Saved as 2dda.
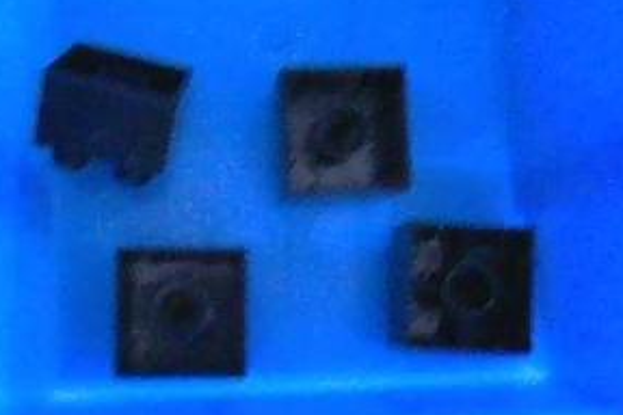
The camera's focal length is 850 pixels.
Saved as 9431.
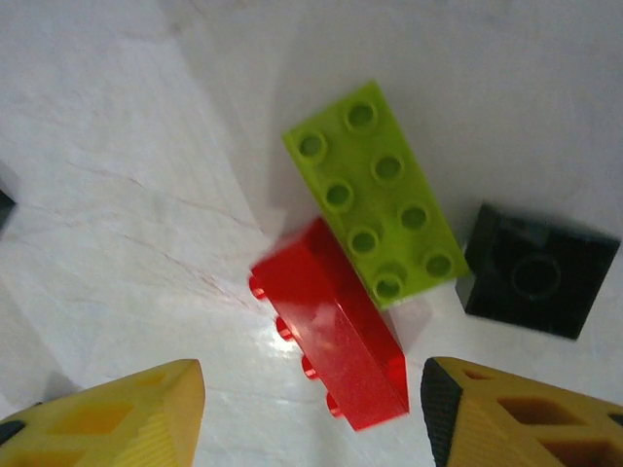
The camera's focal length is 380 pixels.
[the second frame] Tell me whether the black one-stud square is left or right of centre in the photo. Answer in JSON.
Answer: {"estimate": "right"}
